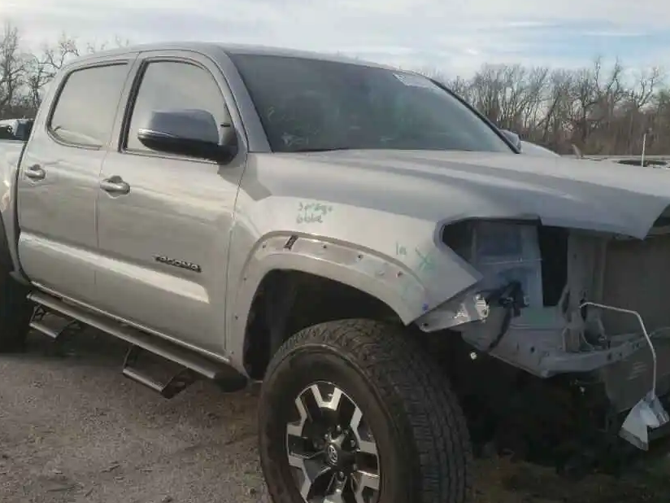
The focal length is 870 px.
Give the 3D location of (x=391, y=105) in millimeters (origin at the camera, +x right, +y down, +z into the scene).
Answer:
(286, -737, 4368)

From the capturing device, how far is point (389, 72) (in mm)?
4713

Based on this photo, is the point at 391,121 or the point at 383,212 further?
the point at 391,121

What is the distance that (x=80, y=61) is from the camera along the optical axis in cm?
530

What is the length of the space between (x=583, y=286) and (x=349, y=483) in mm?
1079

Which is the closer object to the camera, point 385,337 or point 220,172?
point 385,337

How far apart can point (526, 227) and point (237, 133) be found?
142 cm

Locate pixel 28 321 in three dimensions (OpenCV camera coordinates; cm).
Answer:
(-202, 46, 583)

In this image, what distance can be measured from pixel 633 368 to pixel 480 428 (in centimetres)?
61

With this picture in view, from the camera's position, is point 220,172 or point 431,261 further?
point 220,172

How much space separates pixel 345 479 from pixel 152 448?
5.09 ft

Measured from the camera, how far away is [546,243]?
9.53 feet

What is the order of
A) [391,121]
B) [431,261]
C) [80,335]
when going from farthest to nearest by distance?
[80,335], [391,121], [431,261]

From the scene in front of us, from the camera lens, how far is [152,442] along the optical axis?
4418 millimetres

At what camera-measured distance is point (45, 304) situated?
17.1 ft

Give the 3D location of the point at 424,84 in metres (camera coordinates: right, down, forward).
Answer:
(0.51, -0.95, 4.93)

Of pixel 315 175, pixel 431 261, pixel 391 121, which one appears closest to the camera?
pixel 431 261

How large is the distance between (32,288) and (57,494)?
2075 millimetres

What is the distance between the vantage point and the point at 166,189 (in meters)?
3.99

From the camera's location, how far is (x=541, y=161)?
387cm

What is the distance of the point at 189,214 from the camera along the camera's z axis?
12.6 feet

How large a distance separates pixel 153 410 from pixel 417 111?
86.4 inches

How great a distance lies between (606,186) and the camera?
3071 millimetres
